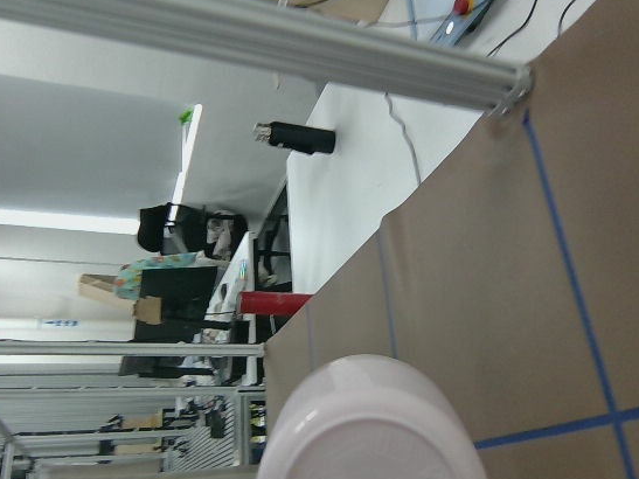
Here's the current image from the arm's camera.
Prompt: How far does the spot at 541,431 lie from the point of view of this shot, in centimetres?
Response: 57.1 cm.

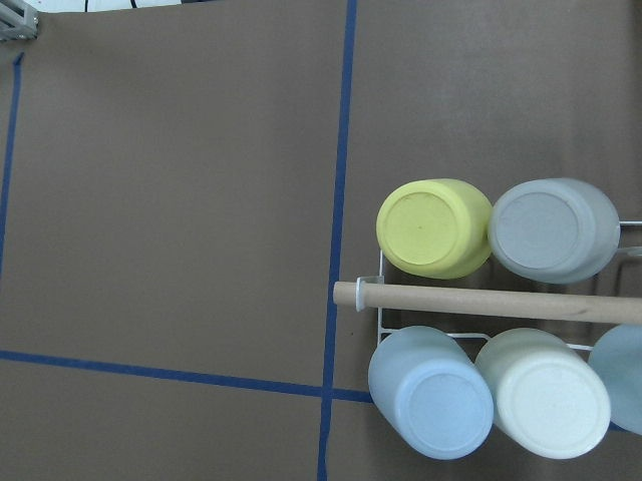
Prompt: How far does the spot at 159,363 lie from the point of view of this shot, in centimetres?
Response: 47.8 cm.

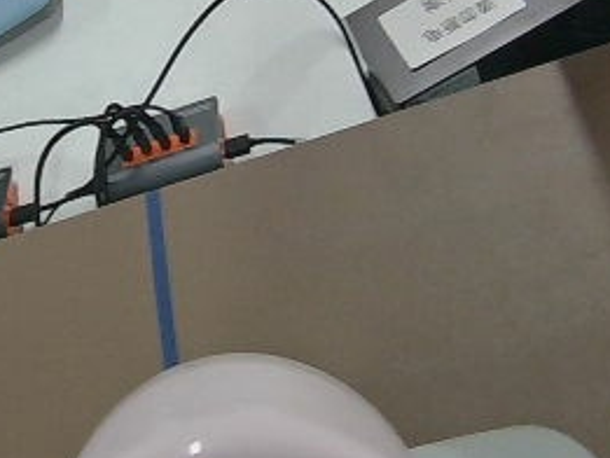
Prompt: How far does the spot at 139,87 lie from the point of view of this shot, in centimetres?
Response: 83.4 cm.

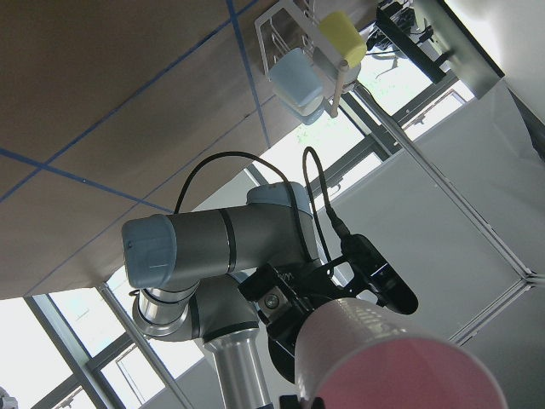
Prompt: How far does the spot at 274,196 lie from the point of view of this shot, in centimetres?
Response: 49.0 cm.

